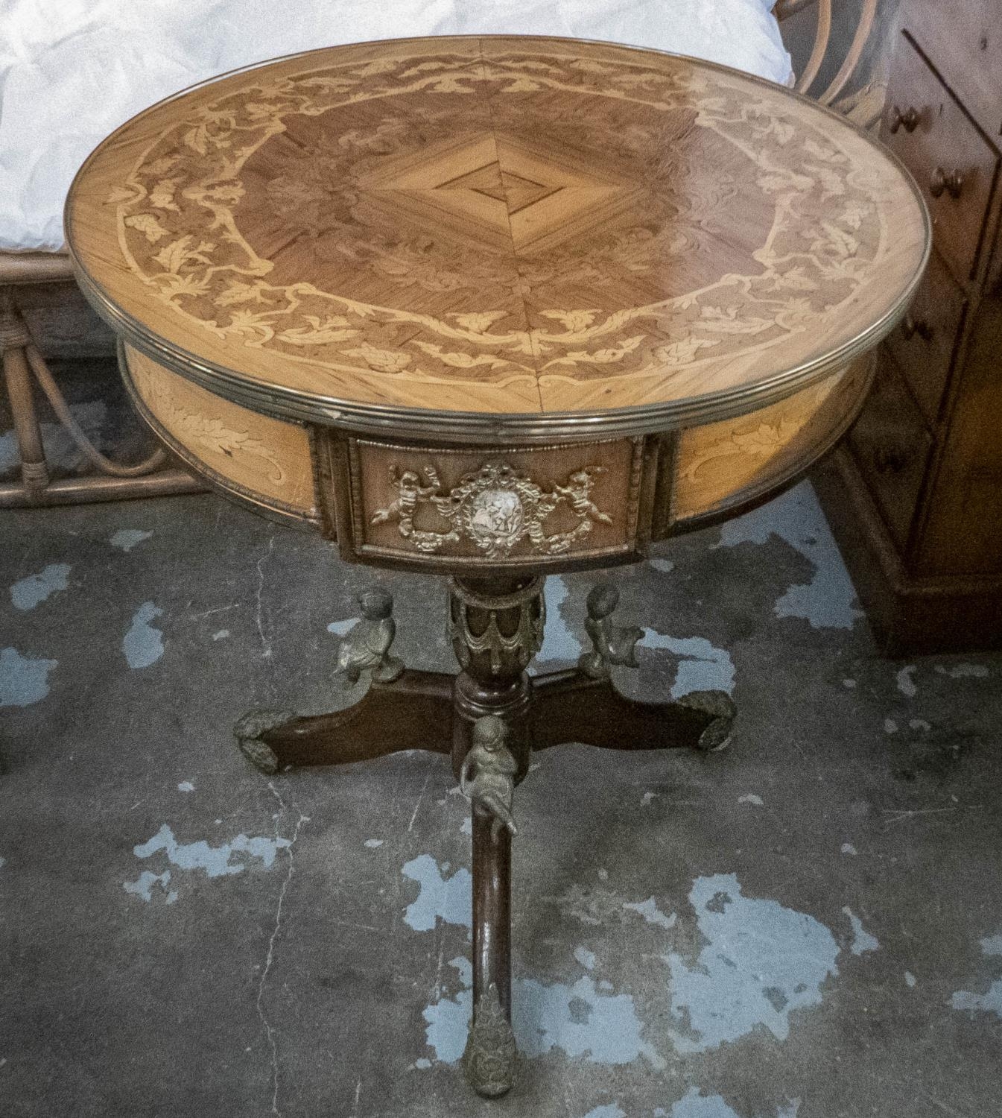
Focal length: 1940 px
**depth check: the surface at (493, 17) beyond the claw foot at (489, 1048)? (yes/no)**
Yes

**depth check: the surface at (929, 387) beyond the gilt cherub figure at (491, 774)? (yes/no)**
Yes

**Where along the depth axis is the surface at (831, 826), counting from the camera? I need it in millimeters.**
2339 millimeters

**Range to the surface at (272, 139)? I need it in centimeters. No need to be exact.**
208 centimeters

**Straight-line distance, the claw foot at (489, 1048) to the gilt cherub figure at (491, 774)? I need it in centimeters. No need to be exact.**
29 centimeters

